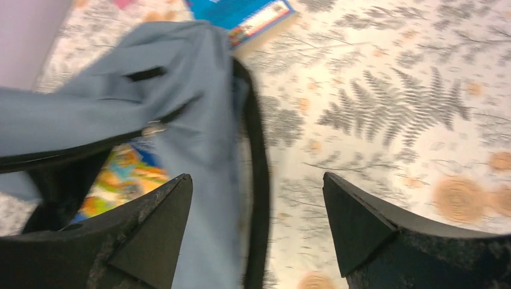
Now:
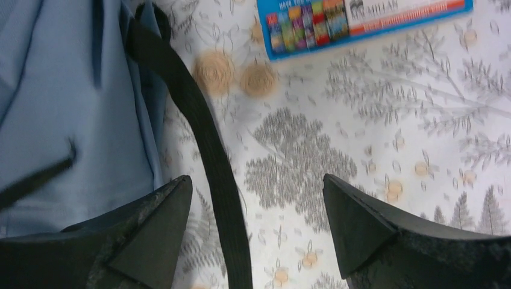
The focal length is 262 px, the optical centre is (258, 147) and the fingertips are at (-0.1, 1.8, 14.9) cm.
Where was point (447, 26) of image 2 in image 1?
[293, 24]
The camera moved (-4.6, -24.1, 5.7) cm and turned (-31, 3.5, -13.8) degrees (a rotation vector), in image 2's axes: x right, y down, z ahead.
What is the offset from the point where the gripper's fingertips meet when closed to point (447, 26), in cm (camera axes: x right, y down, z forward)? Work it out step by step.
In image 1: (293, 24)
Lens distortion: small
Without the rotation = (293, 24) rotated by (31, -3.5, 13.8) degrees = (361, -215)
Disparity in y = -215 - 26 = -241 px
Pixels from centre = -215 - 147 = -362 px
Depth = (focal length * move down - pixels from centre * move ahead) / disparity = (262 * (-24.1) - (-362) * 5.7) / (-241) = (-6314.2 - (-2063.4)) / (-241) = -4250.8 / (-241) = 17.6 cm
Right of the camera ≈ 12.9 cm
Down from the camera ≈ -8.3 cm
From the fingertips = (right, down, depth) - fingertips = (12.9, -8.3, 17.6) - (-0.1, 1.8, 14.9) = (13.0, -10.1, 2.7) cm
If I closed now, would that point be between the fingertips? no
